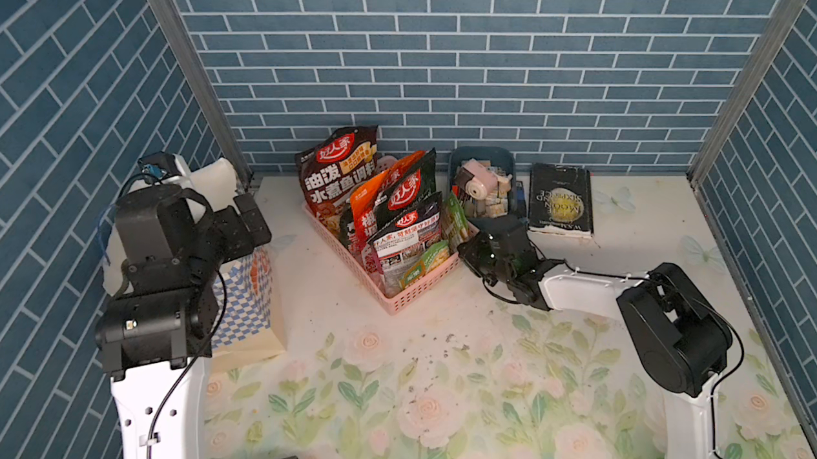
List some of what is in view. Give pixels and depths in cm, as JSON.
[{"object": "pink tape roll", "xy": [483, 183], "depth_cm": 111.3}, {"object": "green small condiment packet", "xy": [430, 256], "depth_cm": 93.2}, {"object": "black moon book", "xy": [560, 195], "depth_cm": 116.8}]
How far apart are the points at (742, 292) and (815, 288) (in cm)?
21.2
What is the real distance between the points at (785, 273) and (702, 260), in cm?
16.4
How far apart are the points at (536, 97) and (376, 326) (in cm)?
61.9
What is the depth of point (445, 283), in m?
1.017
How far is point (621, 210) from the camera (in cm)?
117.8
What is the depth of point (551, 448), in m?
0.817
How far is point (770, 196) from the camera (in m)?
0.999
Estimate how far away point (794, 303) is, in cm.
92.1
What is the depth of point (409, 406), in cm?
86.7
